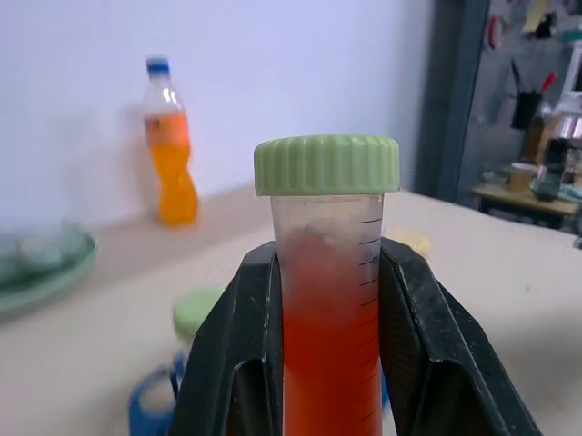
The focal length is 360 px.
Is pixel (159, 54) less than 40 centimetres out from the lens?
no
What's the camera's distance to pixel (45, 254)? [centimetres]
37.7 centimetres
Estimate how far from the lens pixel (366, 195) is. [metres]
0.077 metres
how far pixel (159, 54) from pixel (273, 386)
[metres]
0.636 metres
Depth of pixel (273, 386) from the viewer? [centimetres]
6.0 centimetres
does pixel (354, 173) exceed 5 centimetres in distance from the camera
yes
